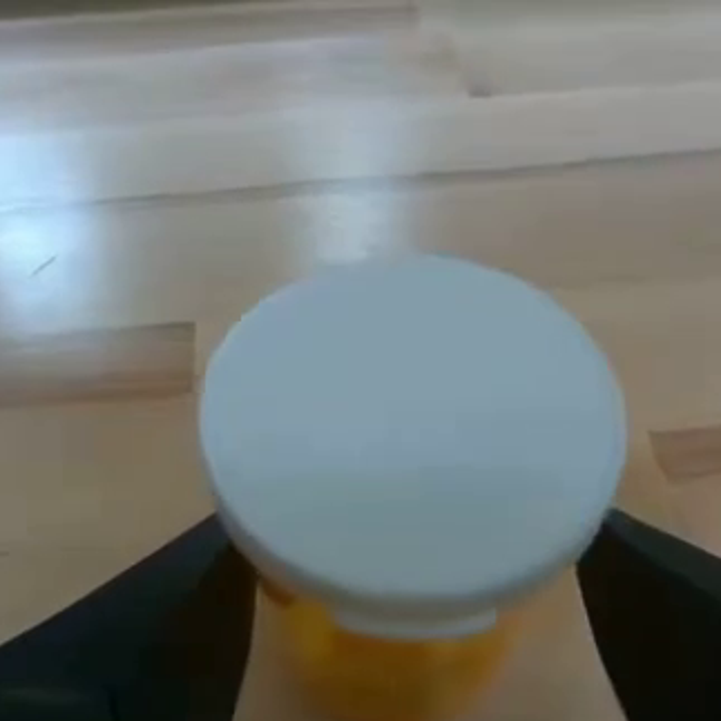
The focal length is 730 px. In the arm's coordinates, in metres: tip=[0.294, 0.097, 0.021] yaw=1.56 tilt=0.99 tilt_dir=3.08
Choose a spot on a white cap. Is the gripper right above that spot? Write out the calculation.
White cap: pixel (416, 416)
Spot straight below the gripper: (421, 534)
Error right in the picture ≈ -0.007 m
Error up in the picture ≈ -0.007 m, after correcting for the viewing angle (in raw pixels, the point is above the landing spot)
Picture right, in the arm's axes = (cos(yaw), sin(yaw)) = (cos(1.56), sin(1.56)) = (0.011, 1.000)
Picture up, in the arm's axes = (-sin(yaw), cos(yaw)) = (-1.000, 0.011)
Move = error right × picture right + error up × picture up = -0.007 × (0.011, 1.000) + (-0.007) × (-1.000, 0.011) = (0.007, -0.007) m
Goal = tip + move = (0.294, 0.097) + (0.007, -0.007) = (0.301, 0.090) m
Distance to move = √(0.007² + (-0.007)²) = 0.010 m
Lined up (within 0.02 m)? 0.010 < 0.02, so yes
